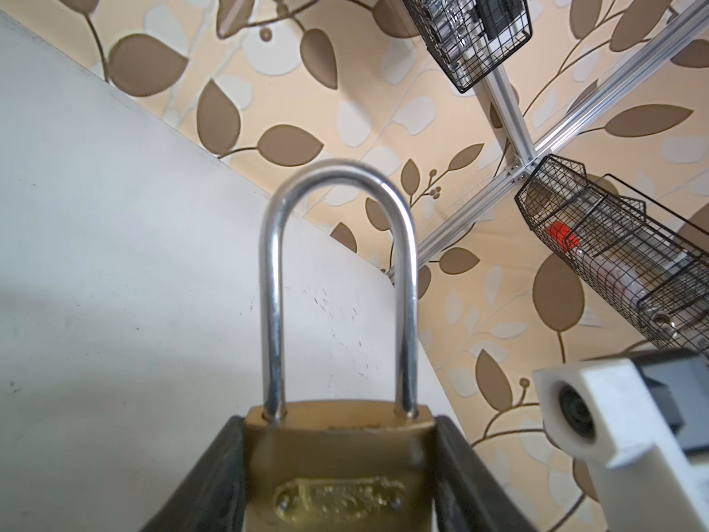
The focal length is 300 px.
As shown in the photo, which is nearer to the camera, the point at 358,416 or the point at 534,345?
the point at 358,416

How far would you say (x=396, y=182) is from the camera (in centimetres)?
64.5

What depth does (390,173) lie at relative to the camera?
627 mm

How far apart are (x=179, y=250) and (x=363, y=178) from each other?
26.1cm

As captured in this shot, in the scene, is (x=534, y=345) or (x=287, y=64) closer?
(x=287, y=64)

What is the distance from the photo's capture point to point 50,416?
14.7cm

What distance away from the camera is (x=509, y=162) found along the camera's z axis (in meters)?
0.70

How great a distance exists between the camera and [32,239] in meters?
0.19

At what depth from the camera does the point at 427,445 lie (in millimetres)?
87

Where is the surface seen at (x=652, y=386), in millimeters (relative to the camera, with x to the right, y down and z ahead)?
(102, 39, 107)

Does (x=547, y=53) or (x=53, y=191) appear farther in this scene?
(x=547, y=53)

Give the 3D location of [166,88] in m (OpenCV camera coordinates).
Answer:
(-0.273, -0.240, 0.416)

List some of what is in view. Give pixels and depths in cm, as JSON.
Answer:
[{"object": "brass padlock", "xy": [337, 465], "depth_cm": 8.3}, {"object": "shackle", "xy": [271, 299], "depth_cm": 9.1}]

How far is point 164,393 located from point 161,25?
16.98 inches

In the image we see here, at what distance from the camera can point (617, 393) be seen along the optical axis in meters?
0.11

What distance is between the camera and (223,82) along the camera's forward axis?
434 millimetres

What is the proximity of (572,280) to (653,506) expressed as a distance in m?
0.56

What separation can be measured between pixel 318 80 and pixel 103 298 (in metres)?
0.42
